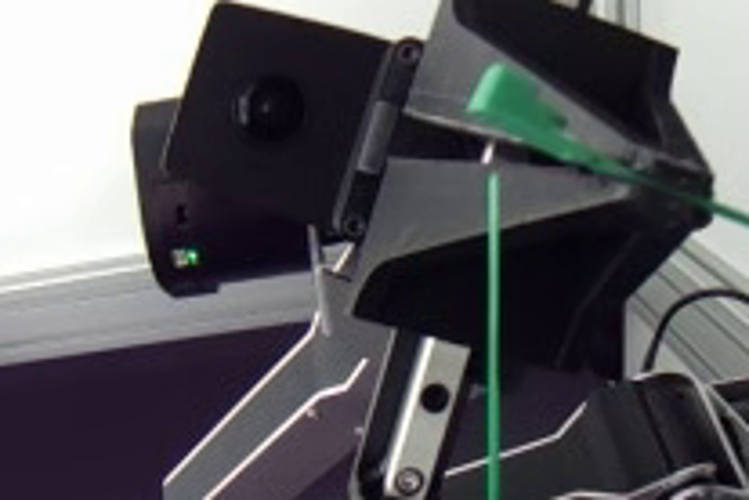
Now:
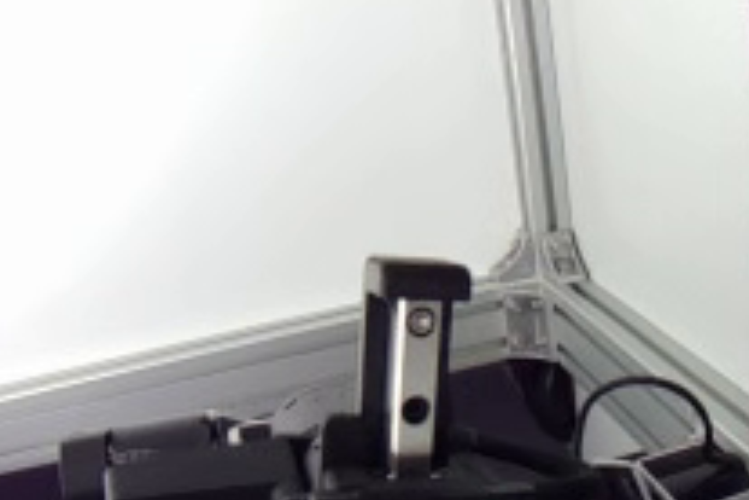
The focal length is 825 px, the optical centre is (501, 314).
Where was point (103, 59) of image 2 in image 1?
out of view
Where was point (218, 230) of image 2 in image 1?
hidden
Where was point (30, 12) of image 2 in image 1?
out of view
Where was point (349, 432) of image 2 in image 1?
moved
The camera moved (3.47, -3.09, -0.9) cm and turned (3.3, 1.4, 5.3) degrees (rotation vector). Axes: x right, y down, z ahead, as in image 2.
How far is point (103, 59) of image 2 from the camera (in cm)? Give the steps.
In image 1: out of view, so can't triangulate
Depth by eye ≈ 65.7 cm
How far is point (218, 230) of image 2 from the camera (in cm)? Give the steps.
In image 1: hidden, so can't triangulate
Depth by eye ≈ 73.8 cm
